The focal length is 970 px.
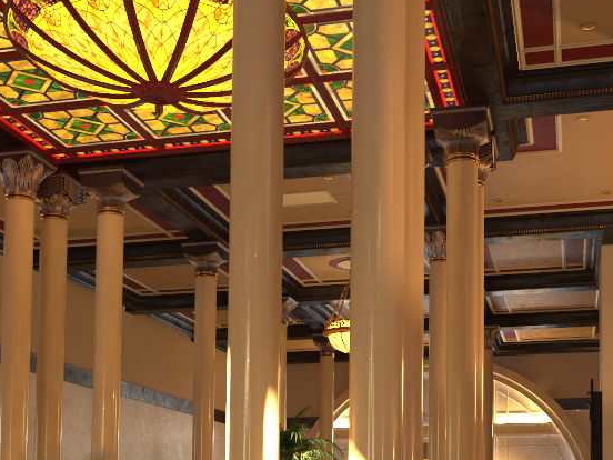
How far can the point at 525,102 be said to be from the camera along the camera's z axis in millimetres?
11240

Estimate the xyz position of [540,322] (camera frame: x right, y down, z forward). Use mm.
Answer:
(5590, 2150, 22999)

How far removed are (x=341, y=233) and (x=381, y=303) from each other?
10688mm

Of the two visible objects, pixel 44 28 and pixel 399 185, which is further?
pixel 44 28

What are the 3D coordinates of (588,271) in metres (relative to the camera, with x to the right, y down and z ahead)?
(5.55, 0.79, 19.18)

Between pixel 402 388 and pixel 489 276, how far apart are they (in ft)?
45.8

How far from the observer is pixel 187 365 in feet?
81.8

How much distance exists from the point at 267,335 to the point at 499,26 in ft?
16.5

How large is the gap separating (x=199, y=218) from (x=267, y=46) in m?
9.03

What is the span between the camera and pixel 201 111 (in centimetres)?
1128

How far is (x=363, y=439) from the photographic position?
5.88m

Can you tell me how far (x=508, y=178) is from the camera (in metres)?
14.4

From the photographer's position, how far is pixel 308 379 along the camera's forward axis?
28869 mm

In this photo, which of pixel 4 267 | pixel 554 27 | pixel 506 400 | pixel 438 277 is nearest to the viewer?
pixel 554 27

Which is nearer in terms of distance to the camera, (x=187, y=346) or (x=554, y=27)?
(x=554, y=27)

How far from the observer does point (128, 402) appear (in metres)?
21.5

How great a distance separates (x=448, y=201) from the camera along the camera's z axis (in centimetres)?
1128

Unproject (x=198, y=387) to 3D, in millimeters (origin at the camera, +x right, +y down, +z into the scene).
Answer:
(-1781, 2556, 15932)

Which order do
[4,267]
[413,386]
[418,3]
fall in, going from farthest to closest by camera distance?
[4,267], [418,3], [413,386]

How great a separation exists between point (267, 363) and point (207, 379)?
9.94 metres

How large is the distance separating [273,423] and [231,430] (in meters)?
0.27

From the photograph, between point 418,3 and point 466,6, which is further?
point 466,6

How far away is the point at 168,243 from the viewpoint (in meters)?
17.6
